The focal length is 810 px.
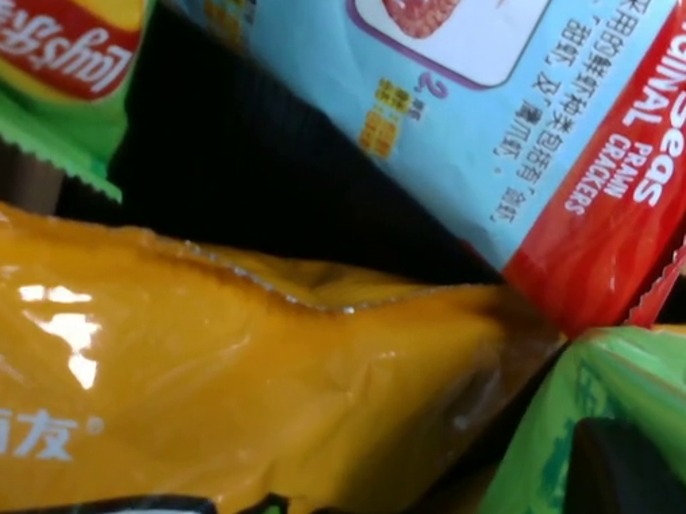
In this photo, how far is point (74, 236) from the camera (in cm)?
12.4

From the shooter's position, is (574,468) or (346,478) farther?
(346,478)

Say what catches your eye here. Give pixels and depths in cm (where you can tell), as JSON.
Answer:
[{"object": "yellow bag", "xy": [173, 401], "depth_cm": 13.0}, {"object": "green bag", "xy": [536, 509]}]

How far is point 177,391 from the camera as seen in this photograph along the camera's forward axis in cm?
13.0

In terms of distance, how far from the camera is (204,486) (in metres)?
0.13

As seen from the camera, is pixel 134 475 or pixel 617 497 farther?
pixel 134 475

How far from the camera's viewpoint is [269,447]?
0.14 metres

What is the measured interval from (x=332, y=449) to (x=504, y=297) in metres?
0.05

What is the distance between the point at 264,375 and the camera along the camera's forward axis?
13.8 centimetres

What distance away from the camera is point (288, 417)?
138mm

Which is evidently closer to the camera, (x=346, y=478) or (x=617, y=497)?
(x=617, y=497)

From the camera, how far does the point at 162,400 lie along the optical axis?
0.13 metres

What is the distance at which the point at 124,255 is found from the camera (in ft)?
0.42

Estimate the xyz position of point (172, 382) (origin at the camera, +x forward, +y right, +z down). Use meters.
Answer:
(0.130, -0.027, 0.020)

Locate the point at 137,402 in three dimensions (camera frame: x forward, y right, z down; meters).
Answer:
(0.127, -0.032, 0.023)

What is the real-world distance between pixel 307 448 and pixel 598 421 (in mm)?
51
